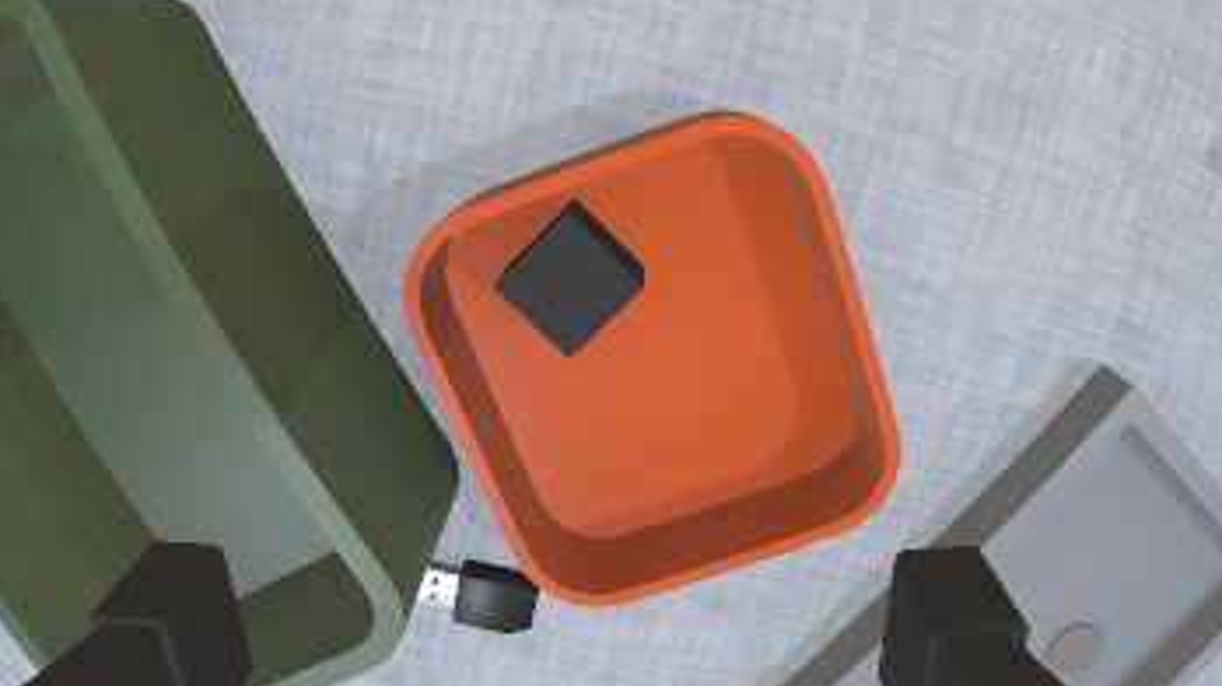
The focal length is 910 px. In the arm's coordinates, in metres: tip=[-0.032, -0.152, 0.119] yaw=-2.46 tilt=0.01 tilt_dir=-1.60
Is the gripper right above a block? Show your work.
Block: at (572, 278)
Where the gripper would land: (596, 319)
Gap right in the picture ≈ -0.004 m
Gap up in the picture ≈ 0.015 m
Picture right, in the arm's axes = (cos(yaw), sin(yaw)) = (cos(-2.46), sin(-2.46)) = (-0.777, -0.630)
Picture up, in the arm's axes = (-sin(yaw), cos(yaw)) = (0.630, -0.777)
Move = gap right × picture right + gap up × picture up = -0.004 × (-0.777, -0.630) + 0.015 × (0.630, -0.777) = (0.013, -0.009) m
Goal = tip + move = (-0.032, -0.152) + (0.013, -0.009) = (-0.019, -0.161) m
Distance to move = √(0.013² + (-0.009)²) = 0.016 m
Lined up (within 0.02 m)? 0.016 < 0.02, so yes
